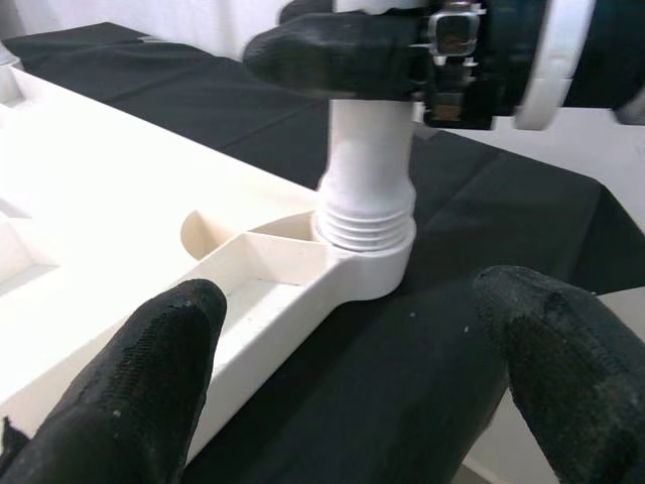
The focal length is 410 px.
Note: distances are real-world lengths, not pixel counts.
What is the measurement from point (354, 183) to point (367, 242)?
0.114ft

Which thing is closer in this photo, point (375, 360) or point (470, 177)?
point (375, 360)

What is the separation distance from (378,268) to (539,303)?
15.9 cm

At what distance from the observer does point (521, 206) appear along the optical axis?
1.138 feet

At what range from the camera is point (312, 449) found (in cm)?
19.1

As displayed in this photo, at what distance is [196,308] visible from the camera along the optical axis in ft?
0.277

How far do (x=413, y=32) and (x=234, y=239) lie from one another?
0.460ft

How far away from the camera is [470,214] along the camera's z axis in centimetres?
33.1

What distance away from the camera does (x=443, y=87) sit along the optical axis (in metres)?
0.136

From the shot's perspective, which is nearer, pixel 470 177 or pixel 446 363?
pixel 446 363

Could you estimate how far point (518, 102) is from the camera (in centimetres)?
13.3

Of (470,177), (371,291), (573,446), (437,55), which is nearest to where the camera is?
(573,446)

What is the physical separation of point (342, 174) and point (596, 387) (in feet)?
0.534

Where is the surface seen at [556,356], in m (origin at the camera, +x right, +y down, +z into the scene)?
(0.041, 0.020, 0.072)

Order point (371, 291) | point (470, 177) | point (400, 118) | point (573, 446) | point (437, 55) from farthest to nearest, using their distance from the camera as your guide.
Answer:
point (470, 177)
point (371, 291)
point (400, 118)
point (437, 55)
point (573, 446)

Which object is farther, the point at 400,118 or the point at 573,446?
the point at 400,118

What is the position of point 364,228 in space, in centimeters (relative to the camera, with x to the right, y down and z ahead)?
(2.1, -0.7, 22.1)

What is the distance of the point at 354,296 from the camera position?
0.815 ft

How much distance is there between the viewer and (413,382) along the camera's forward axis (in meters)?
0.219

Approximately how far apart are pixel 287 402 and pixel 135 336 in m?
0.149

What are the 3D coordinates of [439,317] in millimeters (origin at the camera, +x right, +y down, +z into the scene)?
(69, 46, 247)

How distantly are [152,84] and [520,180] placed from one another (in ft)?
1.504

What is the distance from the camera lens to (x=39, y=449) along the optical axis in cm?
5.4
